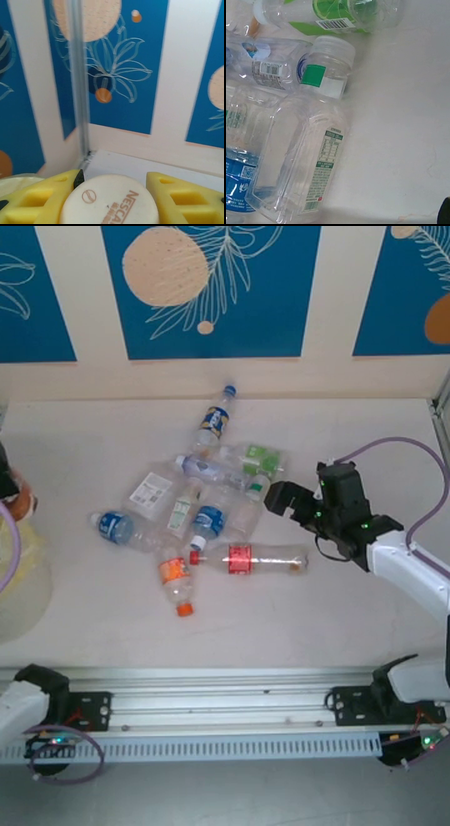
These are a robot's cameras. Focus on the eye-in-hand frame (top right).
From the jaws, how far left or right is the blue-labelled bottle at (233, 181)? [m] left 0.076
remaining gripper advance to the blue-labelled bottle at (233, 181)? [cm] 11.4
